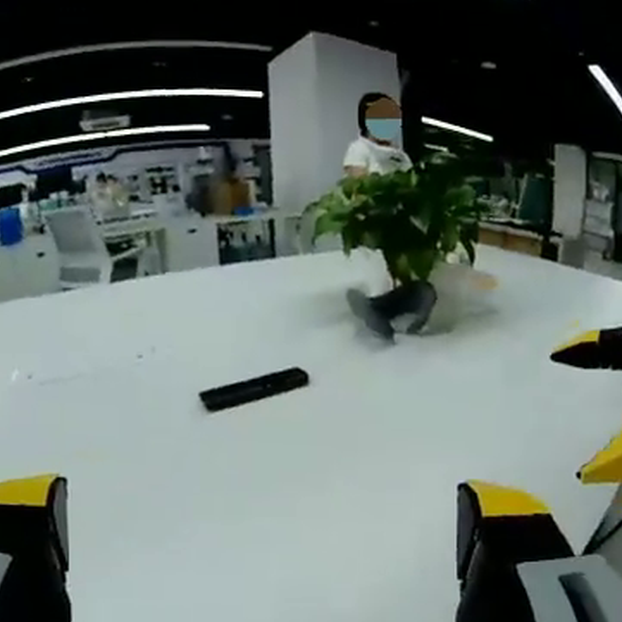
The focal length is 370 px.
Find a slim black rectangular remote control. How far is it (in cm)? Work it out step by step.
Position in the image: (254, 390)
Edge pixels: (202, 403), (307, 375)
Apparent size = sqrt((307 - 202)^2 + (403 - 375)^2) = 109 px
Physical size ≈ 14.5 cm
Depth = focal length * physical size / apparent size = 370 * 14.5 / 109 = 49.2 cm
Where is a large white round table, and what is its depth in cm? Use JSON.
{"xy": [214, 531], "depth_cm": 26.1}
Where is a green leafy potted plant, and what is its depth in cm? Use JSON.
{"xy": [407, 219], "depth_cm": 60.9}
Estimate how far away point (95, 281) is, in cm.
195.0
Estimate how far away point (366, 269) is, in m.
1.05
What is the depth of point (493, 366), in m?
0.48
